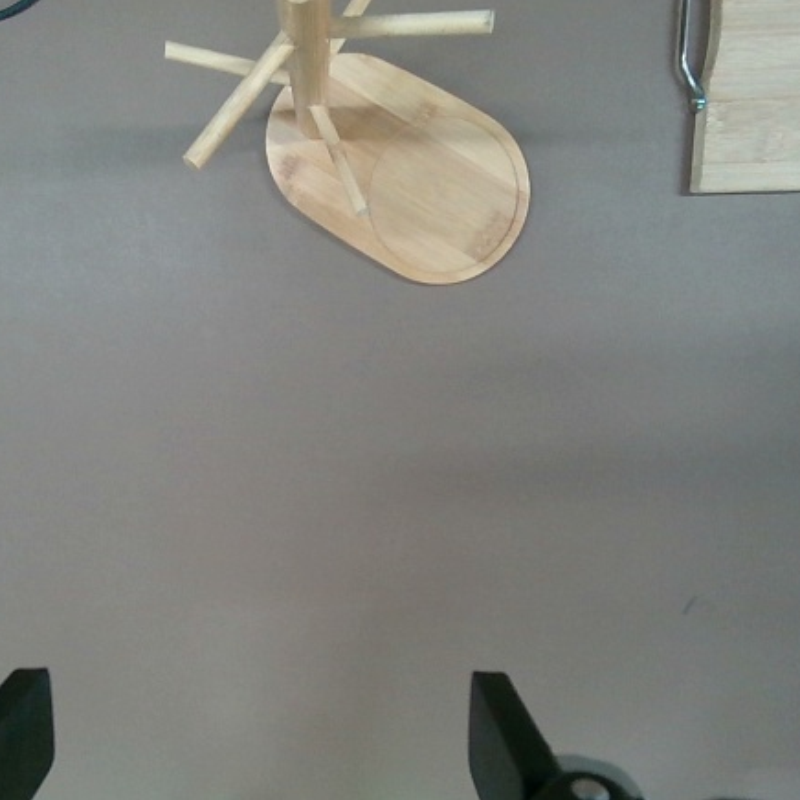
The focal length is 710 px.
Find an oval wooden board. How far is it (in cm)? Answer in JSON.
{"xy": [439, 169], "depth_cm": 56.0}
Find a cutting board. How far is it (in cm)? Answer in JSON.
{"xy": [786, 123], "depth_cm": 54.2}
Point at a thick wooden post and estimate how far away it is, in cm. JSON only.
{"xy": [312, 61], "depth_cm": 36.2}
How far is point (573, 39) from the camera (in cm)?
54.7
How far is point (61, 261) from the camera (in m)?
0.59
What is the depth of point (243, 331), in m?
0.60
